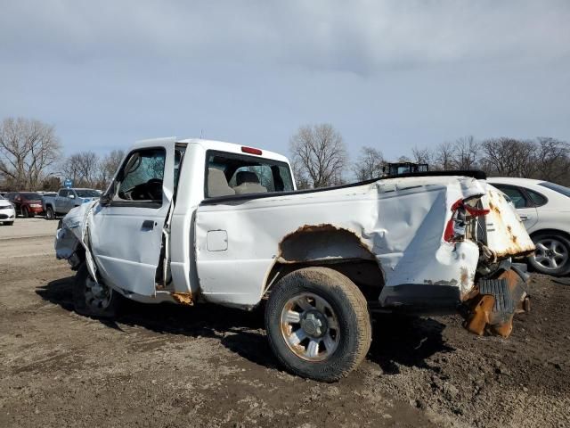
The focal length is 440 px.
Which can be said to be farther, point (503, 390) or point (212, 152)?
point (212, 152)

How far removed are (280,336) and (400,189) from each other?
1.51 metres

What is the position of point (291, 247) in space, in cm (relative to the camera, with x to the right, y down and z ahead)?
(6, 29, 383)

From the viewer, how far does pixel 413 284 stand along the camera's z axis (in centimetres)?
313

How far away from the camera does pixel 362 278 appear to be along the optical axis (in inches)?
151

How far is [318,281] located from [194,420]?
1295 mm

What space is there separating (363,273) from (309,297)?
587mm

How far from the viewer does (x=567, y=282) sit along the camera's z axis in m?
7.02

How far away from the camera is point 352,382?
3.46 m

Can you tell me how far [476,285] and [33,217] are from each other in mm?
31332

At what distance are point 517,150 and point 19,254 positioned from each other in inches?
2785

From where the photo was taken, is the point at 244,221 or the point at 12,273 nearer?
the point at 244,221

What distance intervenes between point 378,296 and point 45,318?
404 centimetres

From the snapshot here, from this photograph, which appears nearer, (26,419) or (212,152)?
(26,419)

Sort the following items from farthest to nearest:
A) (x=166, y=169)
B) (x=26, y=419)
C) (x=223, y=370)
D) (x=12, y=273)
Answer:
(x=12, y=273), (x=166, y=169), (x=223, y=370), (x=26, y=419)

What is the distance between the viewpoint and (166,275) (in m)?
4.26

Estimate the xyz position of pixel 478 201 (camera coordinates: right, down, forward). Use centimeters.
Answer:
(140, -9, 321)

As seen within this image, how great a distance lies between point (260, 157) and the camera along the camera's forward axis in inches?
209

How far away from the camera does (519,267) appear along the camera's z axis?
4.19 metres

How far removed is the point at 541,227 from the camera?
7.65 m

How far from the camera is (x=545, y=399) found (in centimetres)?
316

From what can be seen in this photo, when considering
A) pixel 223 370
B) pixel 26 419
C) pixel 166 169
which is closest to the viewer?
pixel 26 419

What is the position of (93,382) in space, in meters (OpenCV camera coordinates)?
(-1.52, 1.34, 3.54)
